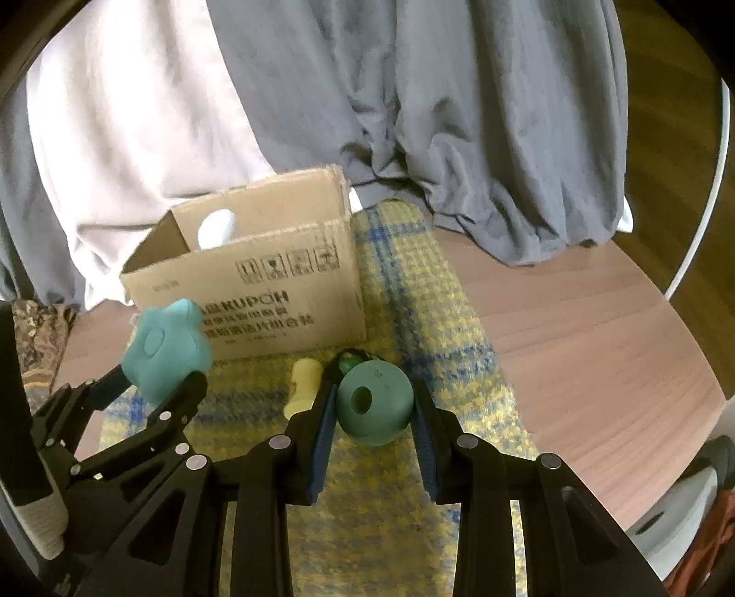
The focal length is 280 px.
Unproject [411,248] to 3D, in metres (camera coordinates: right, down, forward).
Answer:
(0.063, -0.103, 0.424)

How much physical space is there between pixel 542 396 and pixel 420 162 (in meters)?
0.370

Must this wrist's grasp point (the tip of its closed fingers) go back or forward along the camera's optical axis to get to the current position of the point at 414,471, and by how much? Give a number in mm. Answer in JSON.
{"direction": "forward", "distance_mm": 82}

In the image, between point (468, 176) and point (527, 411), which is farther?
point (468, 176)

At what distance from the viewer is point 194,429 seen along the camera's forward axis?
0.802 feet

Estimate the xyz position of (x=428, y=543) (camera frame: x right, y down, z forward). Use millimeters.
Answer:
(45, 180, 165)

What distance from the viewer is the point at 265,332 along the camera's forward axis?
0.272m

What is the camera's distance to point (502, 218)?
0.411 metres

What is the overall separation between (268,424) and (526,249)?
15.63 inches

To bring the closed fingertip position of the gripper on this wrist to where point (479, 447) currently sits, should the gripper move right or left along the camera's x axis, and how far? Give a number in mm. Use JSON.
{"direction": "right", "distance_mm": 30}

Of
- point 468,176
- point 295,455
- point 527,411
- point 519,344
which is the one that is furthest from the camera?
point 468,176

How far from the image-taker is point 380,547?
167 mm

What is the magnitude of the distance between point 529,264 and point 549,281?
0.147 ft

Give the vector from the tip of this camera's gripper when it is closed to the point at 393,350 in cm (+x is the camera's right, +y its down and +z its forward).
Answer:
(2.3, 0.0, 17.0)

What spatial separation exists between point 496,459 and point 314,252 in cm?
18.7

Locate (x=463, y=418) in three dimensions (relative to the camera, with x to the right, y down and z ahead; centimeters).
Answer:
(8.5, 9.4, 23.8)

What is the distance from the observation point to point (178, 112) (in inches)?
10.71

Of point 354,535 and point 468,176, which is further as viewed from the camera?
point 468,176

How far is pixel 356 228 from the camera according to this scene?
1.566 feet

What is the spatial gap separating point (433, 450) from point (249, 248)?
0.620ft

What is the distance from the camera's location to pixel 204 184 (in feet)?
1.289

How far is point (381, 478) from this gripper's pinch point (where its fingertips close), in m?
0.129

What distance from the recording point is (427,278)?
1.219ft

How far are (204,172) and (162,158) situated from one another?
8.7 centimetres

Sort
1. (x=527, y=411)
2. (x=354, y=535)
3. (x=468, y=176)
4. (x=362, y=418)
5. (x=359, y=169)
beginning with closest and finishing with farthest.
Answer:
(x=362, y=418)
(x=354, y=535)
(x=527, y=411)
(x=468, y=176)
(x=359, y=169)

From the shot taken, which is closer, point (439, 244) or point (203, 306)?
point (203, 306)

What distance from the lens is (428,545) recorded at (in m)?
0.165
